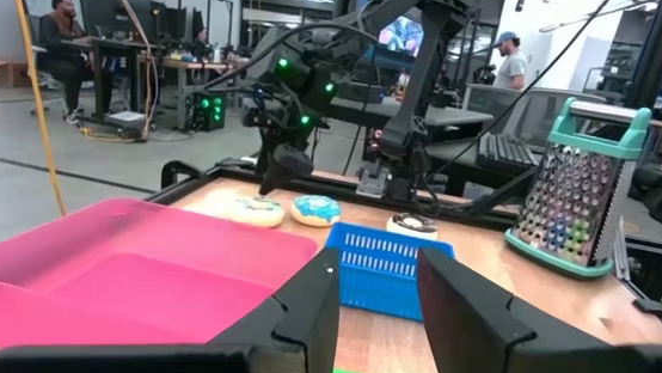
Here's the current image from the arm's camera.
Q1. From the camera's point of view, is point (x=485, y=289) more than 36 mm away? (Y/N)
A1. Y

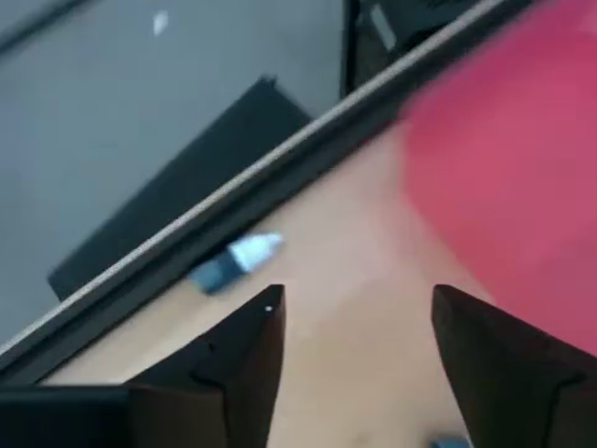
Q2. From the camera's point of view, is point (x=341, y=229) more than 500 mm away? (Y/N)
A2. N

